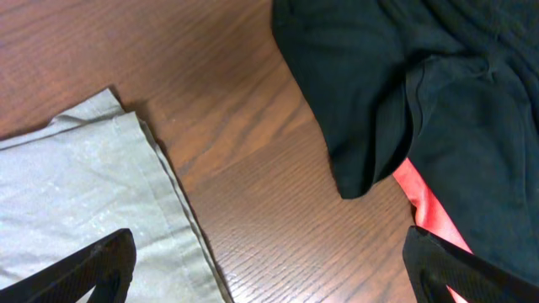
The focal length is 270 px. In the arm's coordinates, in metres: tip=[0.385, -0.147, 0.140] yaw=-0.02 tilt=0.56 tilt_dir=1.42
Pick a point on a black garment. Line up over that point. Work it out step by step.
Black garment: pixel (414, 70)
Spot straight below the gripper: (253, 210)
Gap right in the picture ≈ 0.138 m
Gap up in the picture ≈ 0.122 m
Picture right, in the arm's axes = (cos(yaw), sin(yaw)) = (cos(-0.02), sin(-0.02)) = (1.000, -0.020)
Picture up, in the arm's axes = (-sin(yaw), cos(yaw)) = (0.020, 1.000)
Move = gap right * picture right + gap up * picture up = 0.138 * (1.000, -0.020) + 0.122 * (0.020, 1.000) = (0.140, 0.119) m
New position = tip + move = (0.385, -0.147) + (0.140, 0.119) = (0.525, -0.028) m
Distance to move = sqrt(0.140^2 + 0.119^2) = 0.184 m
Lined up already (within 0.02 m)? 0.184 >= 0.02, so no
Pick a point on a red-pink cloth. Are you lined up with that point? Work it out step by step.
Red-pink cloth: pixel (433, 219)
Spot straight below the gripper: (253, 210)
Gap right in the picture ≈ 0.166 m
Gap up in the picture ≈ -0.008 m
Picture right, in the arm's axes = (cos(yaw), sin(yaw)) = (cos(-0.02), sin(-0.02)) = (1.000, -0.020)
Picture up, in the arm's axes = (-sin(yaw), cos(yaw)) = (0.020, 1.000)
Move = gap right * picture right + gap up * picture up = 0.166 * (1.000, -0.020) + (-0.008) * (0.020, 1.000) = (0.166, -0.011) m
New position = tip + move = (0.385, -0.147) + (0.166, -0.011) = (0.551, -0.158) m
Distance to move = sqrt(0.166^2 + (-0.011)^2) = 0.166 m
Lined up (within 0.02 m)? 0.166 >= 0.02, so no
